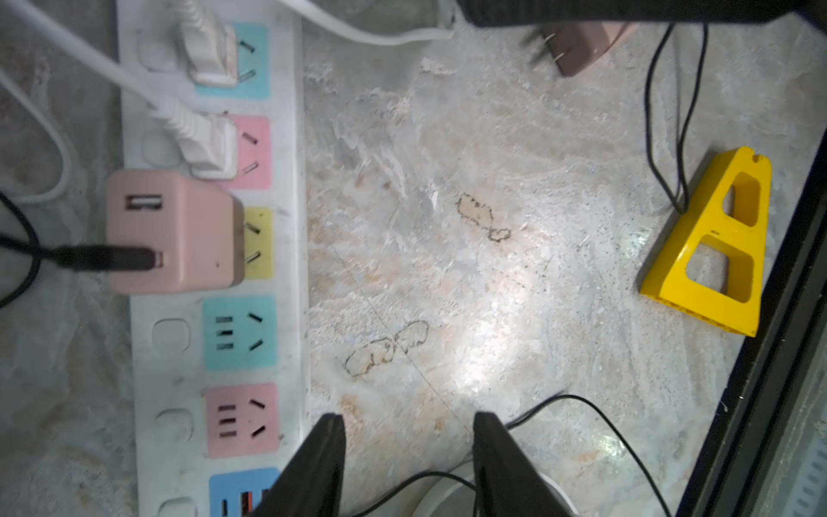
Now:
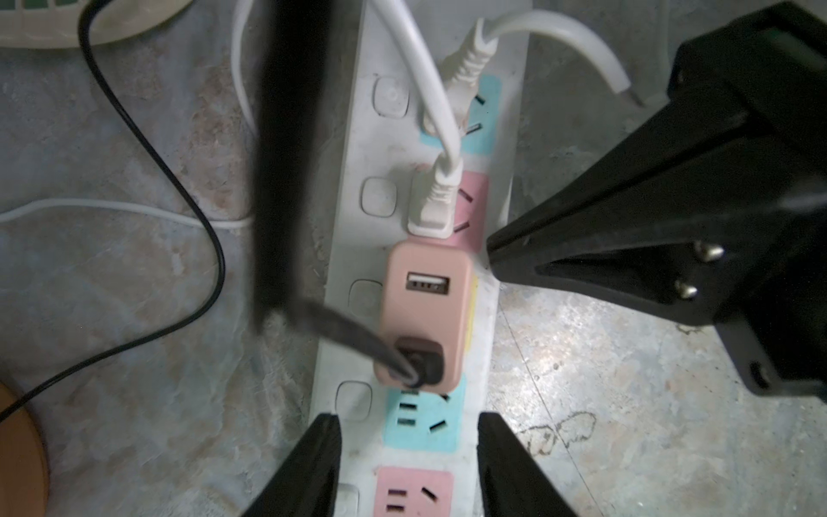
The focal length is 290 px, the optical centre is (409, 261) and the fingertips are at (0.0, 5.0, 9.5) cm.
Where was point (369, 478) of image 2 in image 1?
[197, 400]
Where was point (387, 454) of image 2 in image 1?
[210, 377]
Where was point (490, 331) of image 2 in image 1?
[294, 257]
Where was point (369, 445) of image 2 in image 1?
[192, 371]
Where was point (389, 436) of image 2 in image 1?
[210, 361]
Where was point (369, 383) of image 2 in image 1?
[184, 318]
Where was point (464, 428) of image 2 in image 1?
[281, 343]
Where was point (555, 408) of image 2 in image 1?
[391, 321]
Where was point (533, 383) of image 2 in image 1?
[368, 303]
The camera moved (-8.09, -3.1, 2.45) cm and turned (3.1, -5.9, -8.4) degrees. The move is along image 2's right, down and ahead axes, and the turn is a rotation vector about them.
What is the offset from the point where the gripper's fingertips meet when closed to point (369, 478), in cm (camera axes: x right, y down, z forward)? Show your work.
In image 1: (197, 400)
Lens distortion: small
Corrected for the turn = (197, 400) rotated by (-3.1, 5.9, 8.4) degrees = (218, 380)
Shift in x = 218 - 369 = -151 px
Pixels from centre = 218 - 409 = -191 px
Depth = (focal length × move right - pixels from centre × move ahead) / shift = (290 × (-8.09) - (-191) × 2.45) / (-151) = (-2346.1 - (-467.95)) / (-151) = -1878.15 / (-151) = 12.4 cm
Right of the camera ≈ -1.7 cm
Down from the camera ≈ 8.7 cm
From the fingertips = (right, down, depth) - fingertips = (-1.7, 8.7, 12.4) - (0.0, 5.0, 9.5) = (-1.7, 3.7, 2.9) cm
Between the fingers? no
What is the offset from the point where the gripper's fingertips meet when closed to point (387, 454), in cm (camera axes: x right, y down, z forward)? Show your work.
In image 1: (210, 377)
Lens distortion: small
Corrected for the turn = (210, 377) rotated by (-3.1, 5.9, 8.4) degrees = (233, 360)
Shift in x = 233 - 387 = -154 px
Pixels from centre = 233 - 409 = -176 px
Depth = (focal length × move right - pixels from centre × move ahead) / shift = (290 × (-8.09) - (-176) × 2.45) / (-154) = (-2346.1 - (-431.2)) / (-154) = -1914.9 / (-154) = 12.4 cm
Right of the camera ≈ -1.0 cm
Down from the camera ≈ 7.7 cm
From the fingertips = (right, down, depth) - fingertips = (-1.0, 7.7, 12.4) - (0.0, 5.0, 9.5) = (-1.0, 2.7, 2.9) cm
Between the fingers? no
